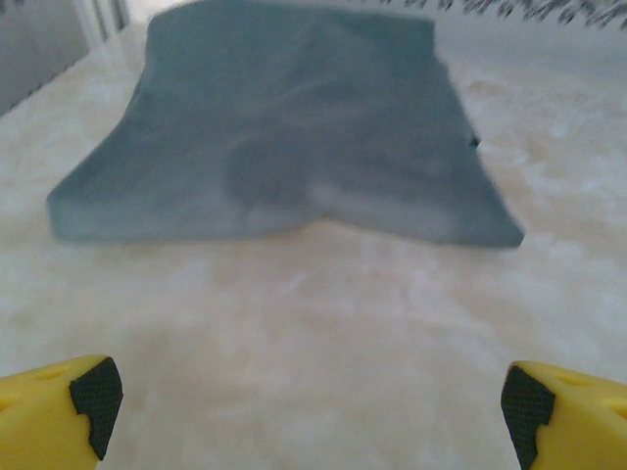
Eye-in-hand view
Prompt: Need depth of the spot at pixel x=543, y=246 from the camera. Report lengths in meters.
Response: 0.213 meters.

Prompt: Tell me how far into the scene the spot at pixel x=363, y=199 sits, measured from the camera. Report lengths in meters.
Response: 0.197 meters.

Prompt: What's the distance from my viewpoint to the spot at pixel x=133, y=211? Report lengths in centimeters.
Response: 18.7 centimeters.

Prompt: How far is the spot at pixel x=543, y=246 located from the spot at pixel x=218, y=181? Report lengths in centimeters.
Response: 18.0 centimeters.

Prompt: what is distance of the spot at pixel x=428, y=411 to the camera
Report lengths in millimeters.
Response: 147 millimeters.

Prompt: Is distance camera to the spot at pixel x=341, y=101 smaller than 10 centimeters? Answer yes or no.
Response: No.

